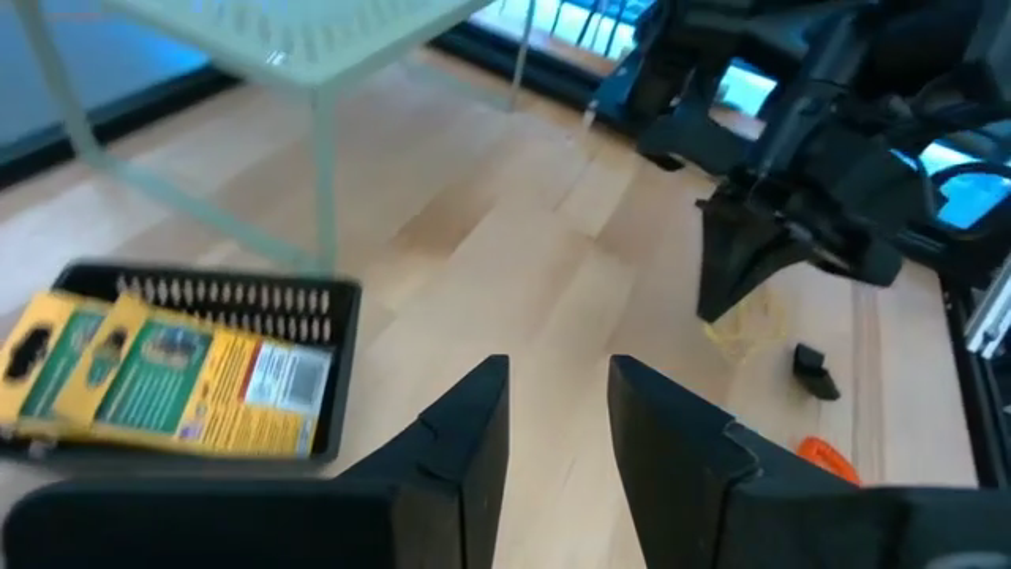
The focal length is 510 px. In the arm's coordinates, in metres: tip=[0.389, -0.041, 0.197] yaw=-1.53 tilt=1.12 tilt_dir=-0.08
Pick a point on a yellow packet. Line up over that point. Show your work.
Yellow packet: at (187, 386)
Going straight down, the gripper lands: below the picture
Offset right in the picture ≈ -0.142 m
Offset up in the picture ≈ 0.082 m
Picture right, in the arm's axes = (cos(yaw), sin(yaw)) = (cos(-1.53), sin(-1.53)) = (0.041, -0.999)
Picture up, in the arm's axes = (-sin(yaw), cos(yaw)) = (0.999, 0.041)
Move = offset right × picture right + offset up × picture up = -0.142 × (0.041, -0.999) + 0.082 × (0.999, 0.041) = (0.076, 0.145) m
New position = tip + move = (0.389, -0.041) + (0.076, 0.145) = (0.465, 0.104) m
Length of the move = √(0.076² + 0.145²) = 0.164 m
Lined up before moving (within 0.02 m)? 0.164 ≥ 0.02, so no
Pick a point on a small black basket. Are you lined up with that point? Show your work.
Small black basket: at (296, 308)
Going straight down, the gripper lands: below the picture
Offset right in the picture ≈ -0.103 m
Offset up in the picture ≈ 0.141 m
Picture right, in the arm's axes = (cos(yaw), sin(yaw)) = (cos(-1.53), sin(-1.53)) = (0.041, -0.999)
Picture up, in the arm's axes = (-sin(yaw), cos(yaw)) = (0.999, 0.041)
Move = offset right × picture right + offset up × picture up = -0.103 × (0.041, -0.999) + 0.141 × (0.999, 0.041) = (0.137, 0.109) m
New position = tip + move = (0.389, -0.041) + (0.137, 0.109) = (0.526, 0.068) m
Length of the move = √(0.137² + 0.109²) = 0.175 m
Lined up (within 0.02 m)? 0.175 ≥ 0.02, so no
